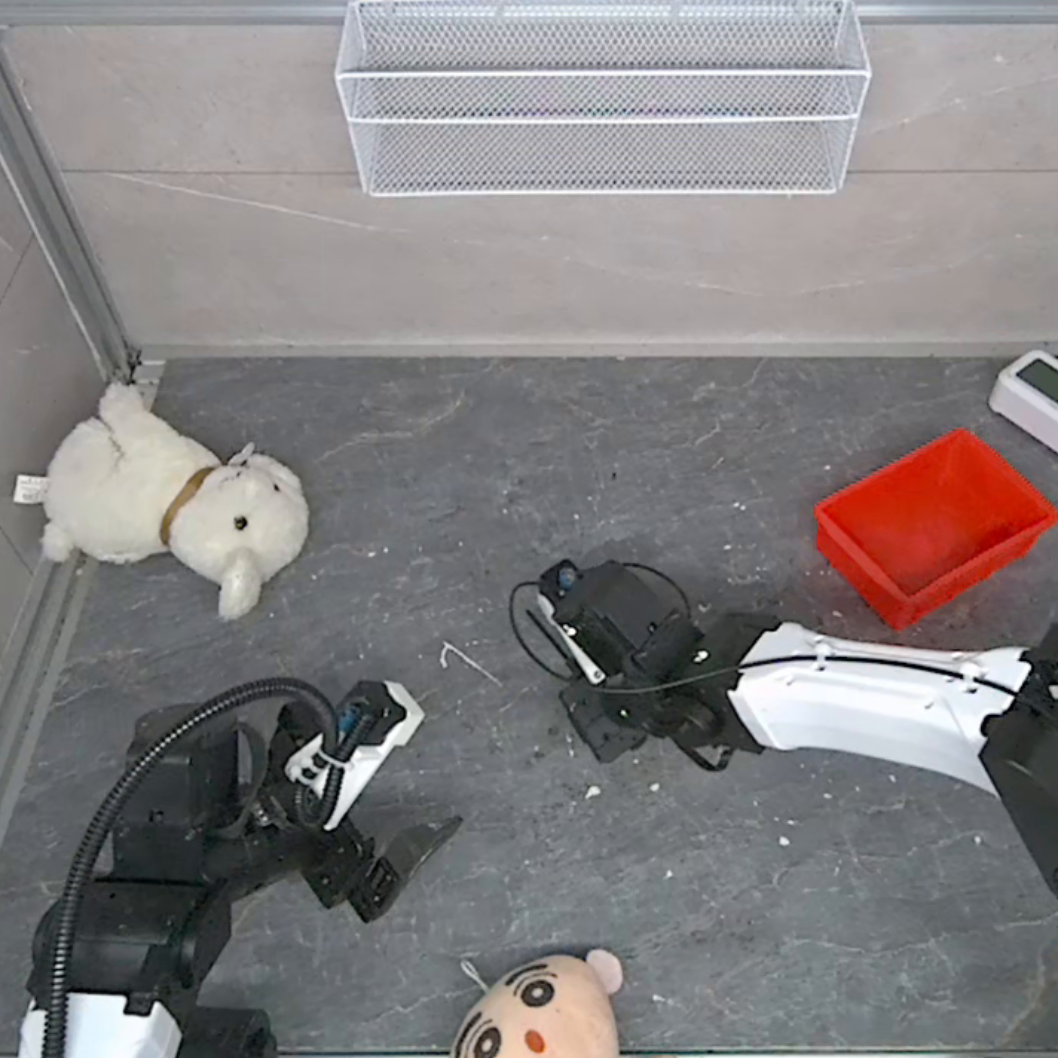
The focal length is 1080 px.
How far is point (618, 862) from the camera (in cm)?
87.2
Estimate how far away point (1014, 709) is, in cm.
52.5
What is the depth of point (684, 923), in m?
0.84
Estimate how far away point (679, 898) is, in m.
0.85
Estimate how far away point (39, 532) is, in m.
1.01
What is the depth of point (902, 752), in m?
0.58
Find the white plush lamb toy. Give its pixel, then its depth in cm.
(119, 486), 100.1 cm
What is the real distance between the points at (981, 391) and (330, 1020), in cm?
89.0
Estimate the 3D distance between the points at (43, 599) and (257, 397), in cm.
29.7
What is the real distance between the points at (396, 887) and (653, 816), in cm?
27.0
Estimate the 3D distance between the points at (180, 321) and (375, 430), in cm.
28.0
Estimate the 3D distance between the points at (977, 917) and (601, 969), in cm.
30.3
